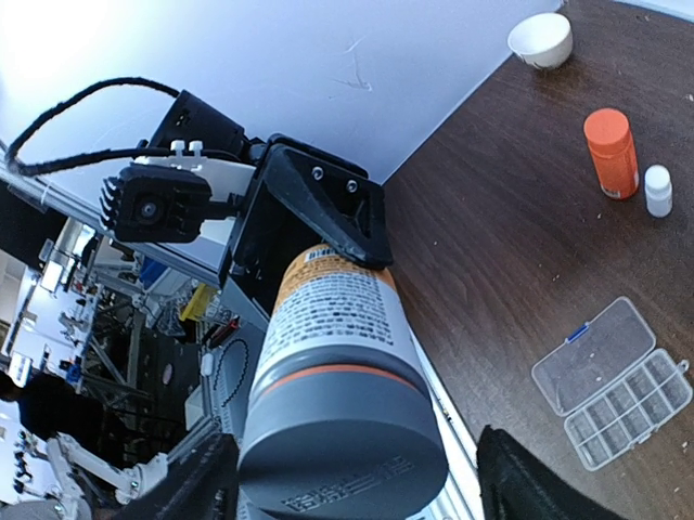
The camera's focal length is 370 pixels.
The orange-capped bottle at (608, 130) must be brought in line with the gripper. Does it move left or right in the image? left
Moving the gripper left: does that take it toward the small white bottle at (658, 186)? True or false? false
